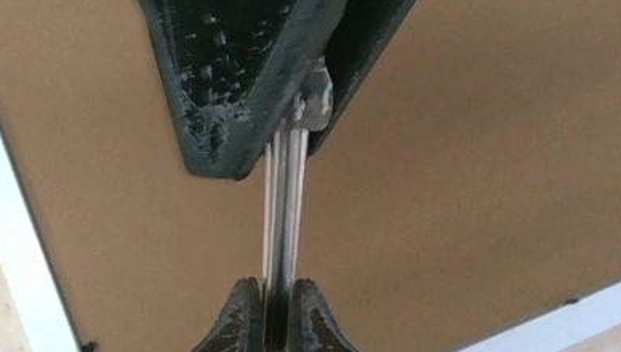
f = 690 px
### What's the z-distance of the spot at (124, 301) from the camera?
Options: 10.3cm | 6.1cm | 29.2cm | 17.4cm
29.2cm

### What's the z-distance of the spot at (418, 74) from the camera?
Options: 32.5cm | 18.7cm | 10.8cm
32.5cm

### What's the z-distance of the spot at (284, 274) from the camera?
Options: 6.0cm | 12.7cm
12.7cm

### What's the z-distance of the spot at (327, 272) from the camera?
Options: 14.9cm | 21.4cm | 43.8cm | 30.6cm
30.6cm

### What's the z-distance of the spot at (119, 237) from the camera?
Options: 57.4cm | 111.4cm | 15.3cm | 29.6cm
29.6cm

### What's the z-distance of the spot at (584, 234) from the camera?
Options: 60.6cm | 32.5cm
32.5cm

